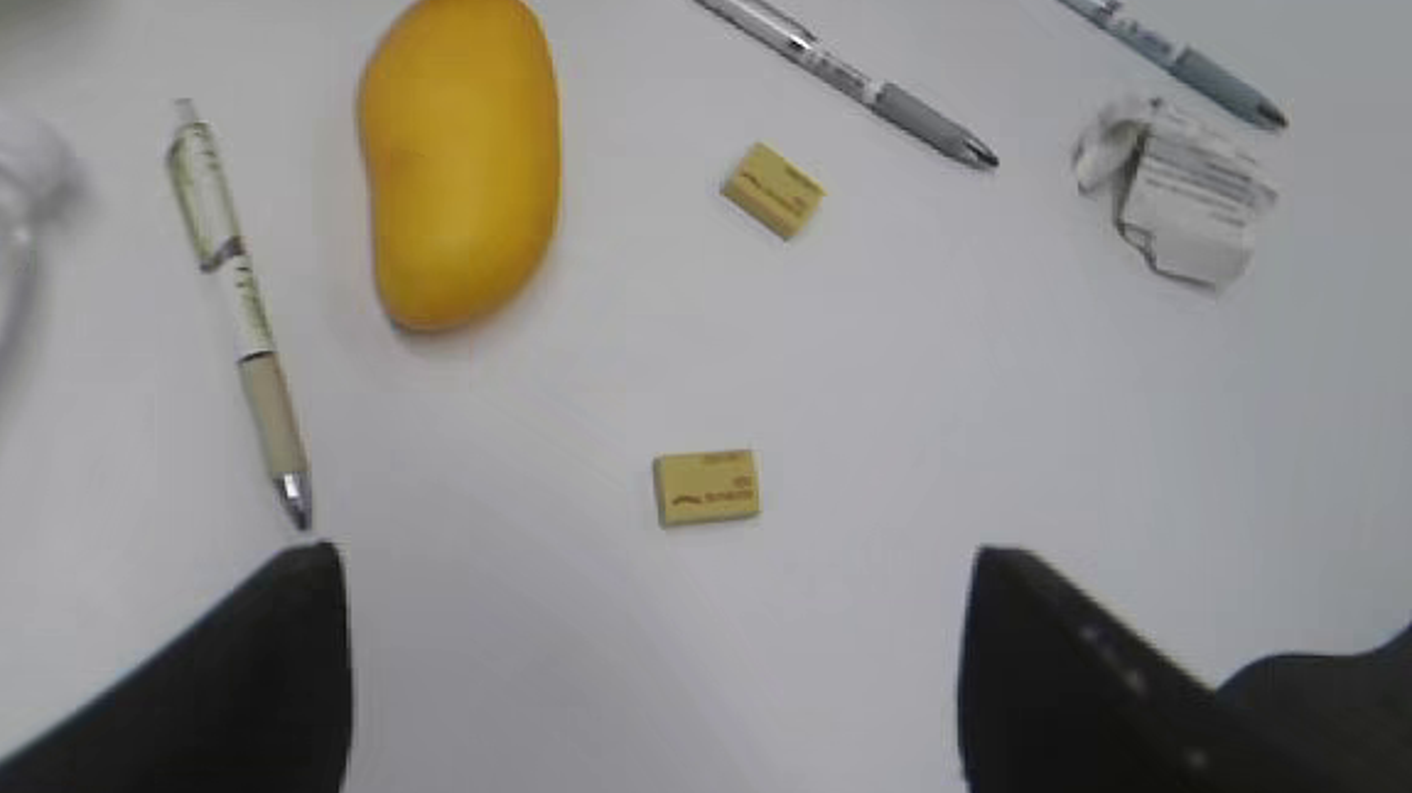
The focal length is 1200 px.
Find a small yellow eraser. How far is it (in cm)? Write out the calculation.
Position in the image: (710, 487)
Endpoints: (655, 492), (755, 481)
Size in the image = √((755 - 655)² + (492 - 481)²) = 101 px
Physical size ≈ 3.3 cm
Depth = focal length · physical size / size in the image = 1200 · 3.3 / 101 = 39.2 cm
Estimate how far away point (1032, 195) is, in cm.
47.0
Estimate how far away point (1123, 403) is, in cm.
44.6
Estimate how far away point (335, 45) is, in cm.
42.2
